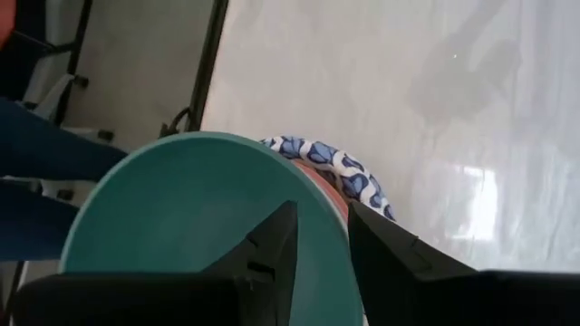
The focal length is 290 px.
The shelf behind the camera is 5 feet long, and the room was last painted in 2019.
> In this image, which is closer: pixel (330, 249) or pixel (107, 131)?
Pixel (330, 249).
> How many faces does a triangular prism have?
A triangular prism has five faces.
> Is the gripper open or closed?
It looks nearly closed, with its fingers on either side of the dish's rim.
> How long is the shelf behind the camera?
5 feet
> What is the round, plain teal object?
A bowl or plate
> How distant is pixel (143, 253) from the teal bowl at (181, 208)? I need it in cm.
3.6 centimeters.
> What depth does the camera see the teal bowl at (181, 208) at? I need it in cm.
18.4 centimeters.
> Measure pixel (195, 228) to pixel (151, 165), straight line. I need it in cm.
5.4 centimeters.
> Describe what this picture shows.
A dark gripper is at the rim of a round teal dish, with a blue and white patterned rim and something reddish partly hidden behind it, on a shiny pale table.
